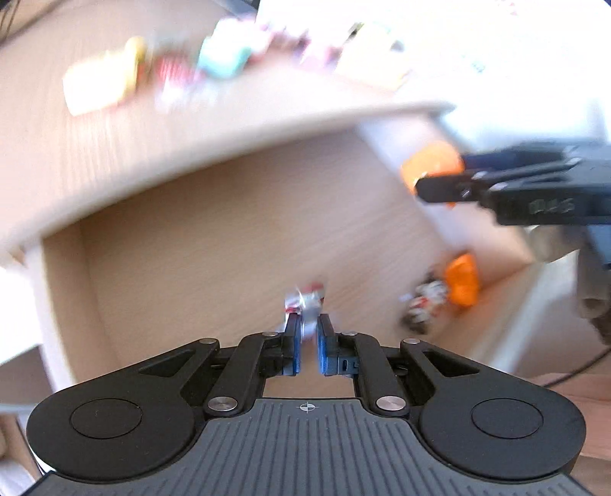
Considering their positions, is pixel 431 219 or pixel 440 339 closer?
pixel 440 339

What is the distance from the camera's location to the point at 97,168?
13.7 cm

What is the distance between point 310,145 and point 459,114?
22.4 cm

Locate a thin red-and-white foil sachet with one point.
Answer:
(306, 303)

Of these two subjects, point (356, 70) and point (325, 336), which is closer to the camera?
point (325, 336)

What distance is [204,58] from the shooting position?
189mm

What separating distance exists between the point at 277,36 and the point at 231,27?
57 mm

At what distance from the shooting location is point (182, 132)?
15.7 cm

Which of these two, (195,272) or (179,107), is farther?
(195,272)

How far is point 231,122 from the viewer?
0.172m

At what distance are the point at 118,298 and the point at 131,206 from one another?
95 mm

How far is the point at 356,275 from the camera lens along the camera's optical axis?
289mm

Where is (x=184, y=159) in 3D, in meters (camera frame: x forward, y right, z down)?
(0.175, -0.084, -0.065)

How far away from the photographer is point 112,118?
146 mm

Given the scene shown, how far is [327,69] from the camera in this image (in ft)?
0.755

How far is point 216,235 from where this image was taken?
26.0cm

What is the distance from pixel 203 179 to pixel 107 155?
0.144 m

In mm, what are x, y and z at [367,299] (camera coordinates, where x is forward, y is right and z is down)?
(282, 59, 45)
